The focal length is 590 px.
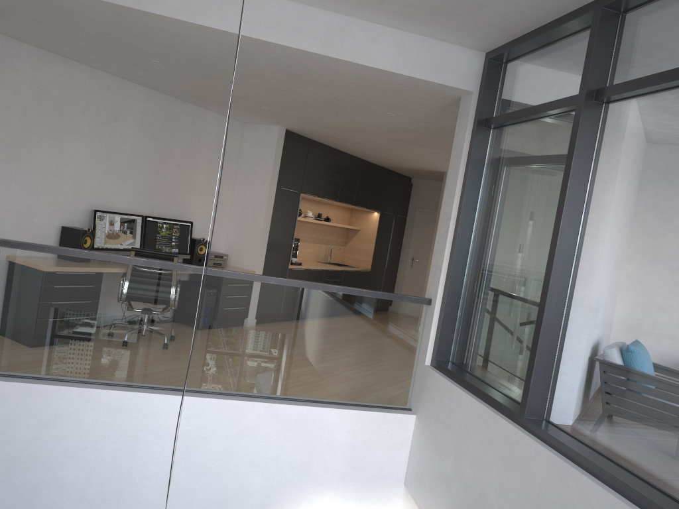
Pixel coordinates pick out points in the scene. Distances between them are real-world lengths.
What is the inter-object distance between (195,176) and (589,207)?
5.32m

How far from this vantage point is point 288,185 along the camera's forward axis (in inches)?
320

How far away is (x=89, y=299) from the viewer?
3.96 meters

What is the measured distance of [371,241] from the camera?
10739mm

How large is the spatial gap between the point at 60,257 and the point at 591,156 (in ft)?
11.0

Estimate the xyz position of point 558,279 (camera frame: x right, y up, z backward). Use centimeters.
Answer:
(121, -14, -326)

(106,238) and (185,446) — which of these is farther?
(106,238)

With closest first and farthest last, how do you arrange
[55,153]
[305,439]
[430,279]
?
[305,439] → [430,279] → [55,153]

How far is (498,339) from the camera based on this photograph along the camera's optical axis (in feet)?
12.8

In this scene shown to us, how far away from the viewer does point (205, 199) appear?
7.64m

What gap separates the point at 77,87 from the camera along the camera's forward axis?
230 inches

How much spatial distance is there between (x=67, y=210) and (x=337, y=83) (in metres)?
3.11

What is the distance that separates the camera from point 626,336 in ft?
9.24

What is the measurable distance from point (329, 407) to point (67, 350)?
187cm

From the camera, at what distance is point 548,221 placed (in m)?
3.55

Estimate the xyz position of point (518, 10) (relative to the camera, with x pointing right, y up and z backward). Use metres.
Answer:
(1.08, 1.47, -3.55)

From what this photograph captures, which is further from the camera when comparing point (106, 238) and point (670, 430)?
point (106, 238)

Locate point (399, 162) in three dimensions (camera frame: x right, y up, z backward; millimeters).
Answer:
(973, 1490, -9538)

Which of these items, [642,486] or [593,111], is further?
[593,111]

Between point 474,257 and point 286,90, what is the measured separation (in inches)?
95.2

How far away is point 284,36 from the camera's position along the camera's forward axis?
4025 millimetres

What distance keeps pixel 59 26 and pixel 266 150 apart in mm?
3512

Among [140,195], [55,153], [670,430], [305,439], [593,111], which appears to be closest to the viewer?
[670,430]
